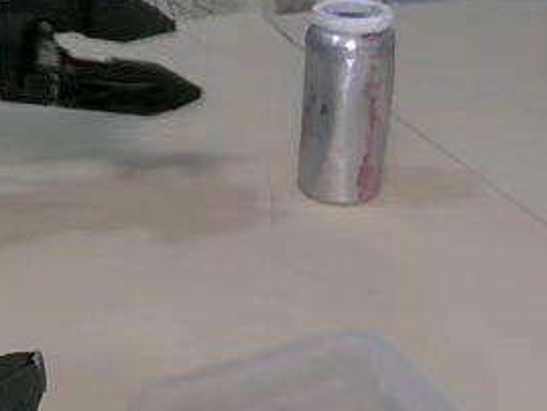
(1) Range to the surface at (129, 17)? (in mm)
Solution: 469 mm.
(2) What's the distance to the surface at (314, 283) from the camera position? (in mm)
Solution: 428 mm.
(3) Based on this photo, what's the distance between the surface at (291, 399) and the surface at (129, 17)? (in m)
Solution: 0.246 m.
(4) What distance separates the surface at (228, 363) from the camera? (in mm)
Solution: 357 mm.
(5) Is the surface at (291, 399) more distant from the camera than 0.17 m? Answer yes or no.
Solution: Yes.
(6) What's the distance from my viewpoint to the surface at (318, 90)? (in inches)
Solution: 18.8 in.
